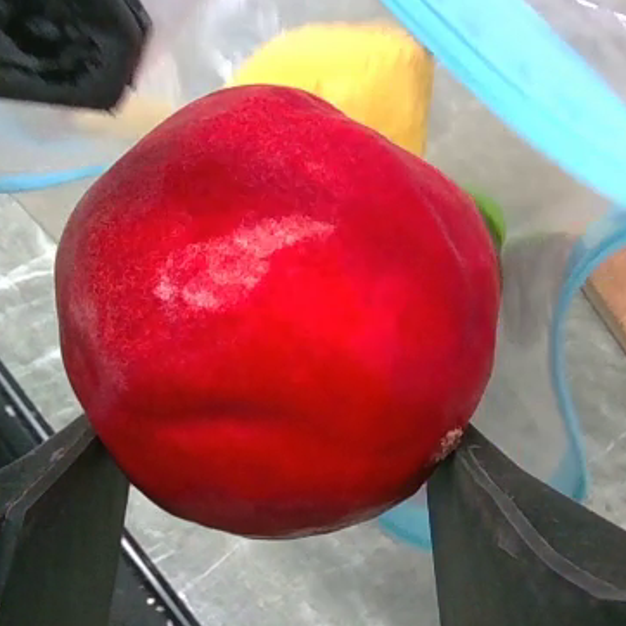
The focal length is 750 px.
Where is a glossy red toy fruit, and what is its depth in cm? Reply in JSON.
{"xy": [279, 306], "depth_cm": 9.9}
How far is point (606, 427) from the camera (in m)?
0.311
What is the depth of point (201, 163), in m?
0.105
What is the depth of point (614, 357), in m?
0.320
